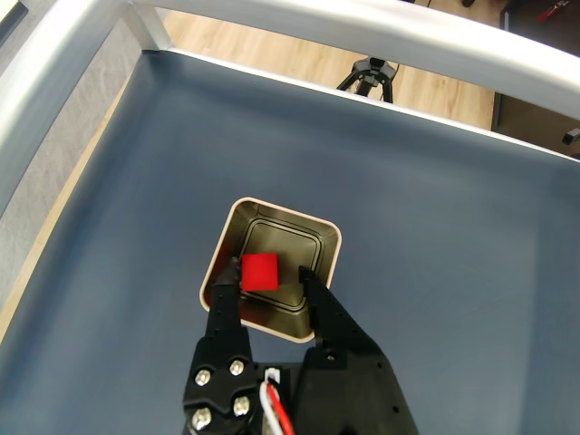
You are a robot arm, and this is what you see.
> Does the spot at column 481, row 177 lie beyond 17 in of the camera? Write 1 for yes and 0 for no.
0
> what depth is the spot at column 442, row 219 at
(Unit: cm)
About 21.5 cm.
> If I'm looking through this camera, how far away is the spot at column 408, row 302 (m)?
About 0.196 m.
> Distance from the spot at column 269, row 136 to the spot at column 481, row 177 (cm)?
About 21.8 cm.
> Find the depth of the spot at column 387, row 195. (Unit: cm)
About 21.8 cm.
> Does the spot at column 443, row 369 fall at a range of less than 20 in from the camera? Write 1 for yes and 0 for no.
1
